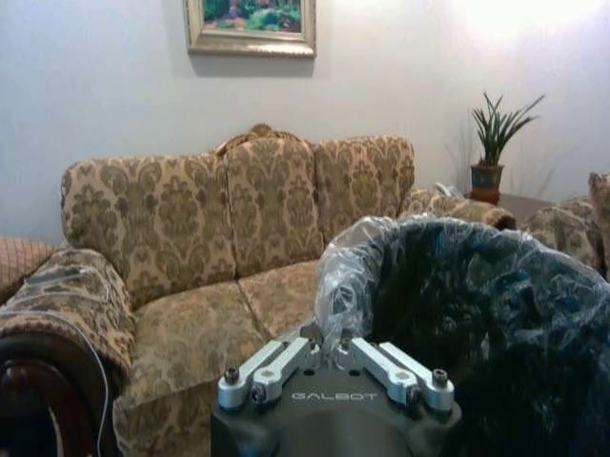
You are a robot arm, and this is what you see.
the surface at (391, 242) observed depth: 27.9 cm
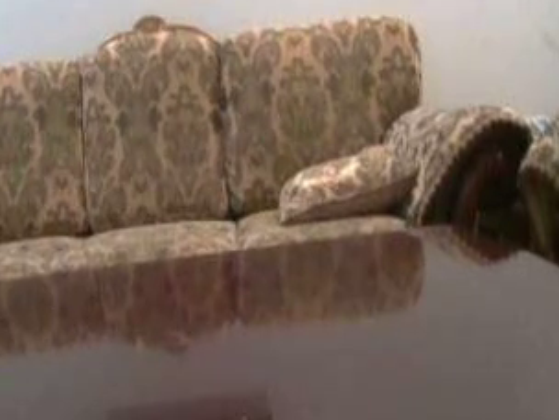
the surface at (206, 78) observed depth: 231.3 cm
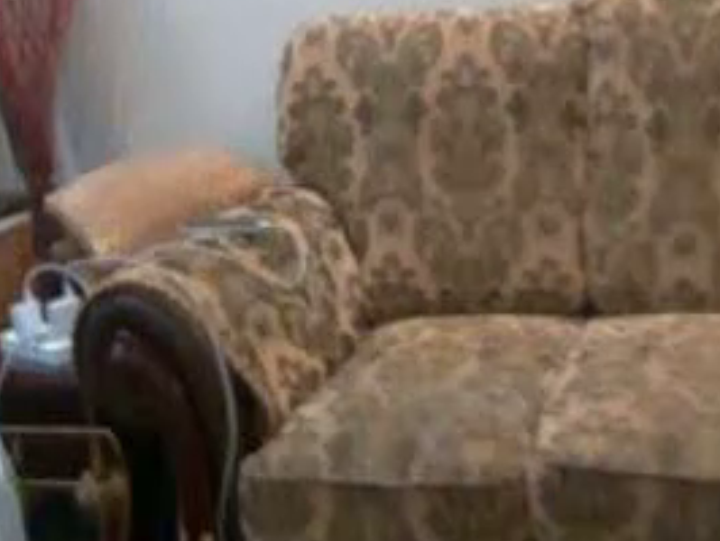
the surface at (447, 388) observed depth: 163.1 cm
